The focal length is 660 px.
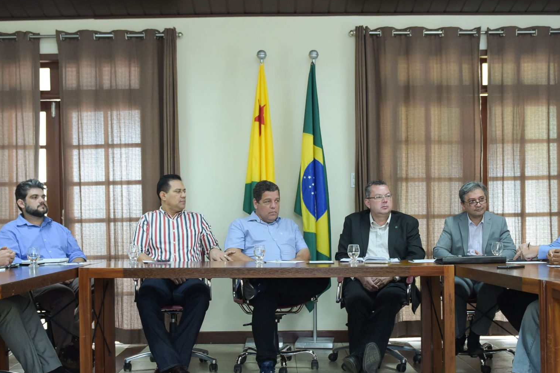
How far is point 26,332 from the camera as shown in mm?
3437

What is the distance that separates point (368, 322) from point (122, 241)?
2094mm

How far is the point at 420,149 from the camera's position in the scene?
5006 mm

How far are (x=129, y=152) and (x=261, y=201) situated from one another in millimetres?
1286

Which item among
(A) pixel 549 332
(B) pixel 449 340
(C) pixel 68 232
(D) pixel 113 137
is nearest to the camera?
(A) pixel 549 332

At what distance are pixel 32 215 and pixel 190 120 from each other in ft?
4.97

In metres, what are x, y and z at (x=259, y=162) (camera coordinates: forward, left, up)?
(4.94, 0.15, 0.18)

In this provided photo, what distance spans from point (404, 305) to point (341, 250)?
0.54 m

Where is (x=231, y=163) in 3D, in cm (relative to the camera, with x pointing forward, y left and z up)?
(509, 38, 18)

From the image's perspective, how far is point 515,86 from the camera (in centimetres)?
506

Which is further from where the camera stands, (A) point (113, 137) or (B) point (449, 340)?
(A) point (113, 137)

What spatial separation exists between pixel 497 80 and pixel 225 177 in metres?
2.21

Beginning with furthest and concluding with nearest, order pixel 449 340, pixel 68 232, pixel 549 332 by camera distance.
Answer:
pixel 68 232 > pixel 449 340 > pixel 549 332

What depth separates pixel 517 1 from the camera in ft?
16.3

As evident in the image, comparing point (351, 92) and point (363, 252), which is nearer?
point (363, 252)

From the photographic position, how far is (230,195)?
508 cm

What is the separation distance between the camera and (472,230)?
4.28 meters

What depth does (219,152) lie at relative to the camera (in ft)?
16.7

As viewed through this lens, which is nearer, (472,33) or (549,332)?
(549,332)

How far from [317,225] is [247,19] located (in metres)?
1.69

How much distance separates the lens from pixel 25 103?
4986 millimetres

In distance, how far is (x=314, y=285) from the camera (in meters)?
4.09

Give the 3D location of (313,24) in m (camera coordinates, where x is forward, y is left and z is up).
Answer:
(5.11, -0.26, 1.26)
